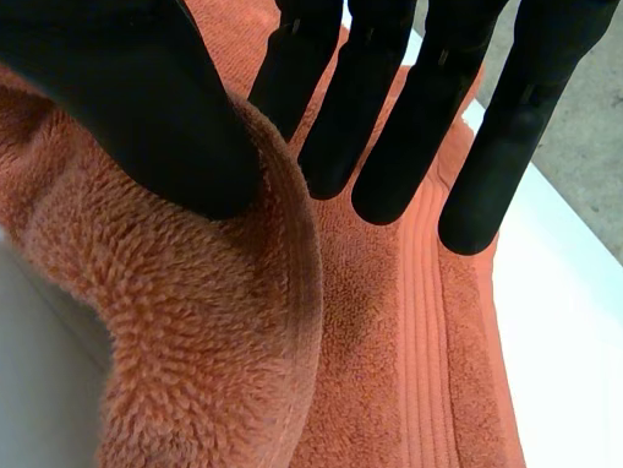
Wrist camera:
[request] Estimate the real-world distance between the surface at column 606, row 164 and the surface at column 511, row 158.
1. 49.5 centimeters
2. 28.2 centimeters
[reply] 1
[request] What depth would a depth sensor at the camera report for the surface at column 92, row 426?
1. 4.0 centimeters
2. 10.8 centimeters
3. 6.5 centimeters
4. 17.9 centimeters
[reply] 2
[request] The surface at column 606, row 164 — depth?
1. 36.7 centimeters
2. 25.6 centimeters
3. 17.8 centimeters
4. 52.7 centimeters
[reply] 4
